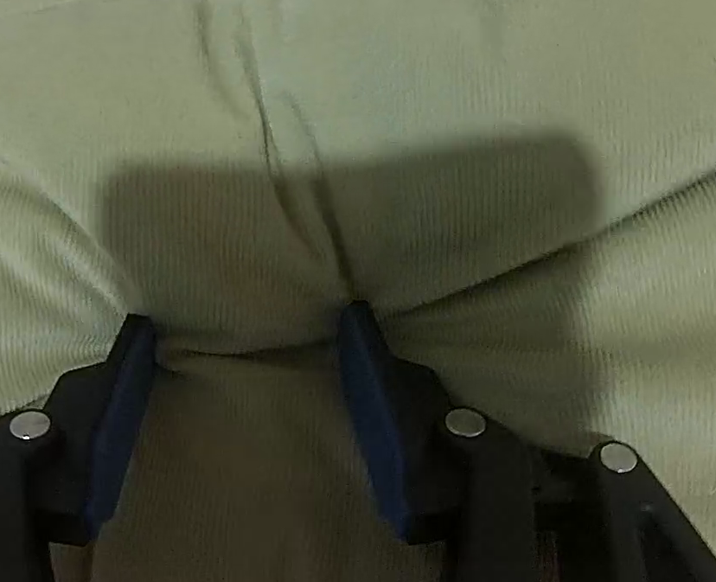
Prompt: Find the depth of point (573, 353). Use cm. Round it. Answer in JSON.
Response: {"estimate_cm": 11}

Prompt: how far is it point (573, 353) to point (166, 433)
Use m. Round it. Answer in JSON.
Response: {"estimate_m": 0.09}

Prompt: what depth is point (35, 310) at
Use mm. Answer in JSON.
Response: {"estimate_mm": 102}

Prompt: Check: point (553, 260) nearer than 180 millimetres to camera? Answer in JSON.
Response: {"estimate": true}

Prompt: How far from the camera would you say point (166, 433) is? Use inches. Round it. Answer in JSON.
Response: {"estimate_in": 4}

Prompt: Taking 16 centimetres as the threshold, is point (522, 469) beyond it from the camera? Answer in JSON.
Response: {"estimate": false}

